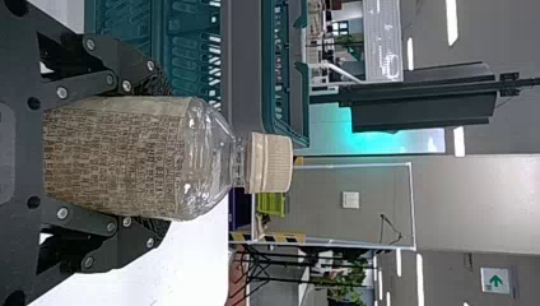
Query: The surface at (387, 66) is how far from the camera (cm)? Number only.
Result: 150.6
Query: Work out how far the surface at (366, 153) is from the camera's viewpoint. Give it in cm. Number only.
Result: 223.1
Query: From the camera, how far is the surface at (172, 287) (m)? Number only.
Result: 0.519
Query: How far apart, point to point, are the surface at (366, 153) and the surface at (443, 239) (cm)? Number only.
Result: 83.2
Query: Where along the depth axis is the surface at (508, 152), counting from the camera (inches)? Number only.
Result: 102.6
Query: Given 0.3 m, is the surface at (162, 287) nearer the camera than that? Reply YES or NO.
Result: NO
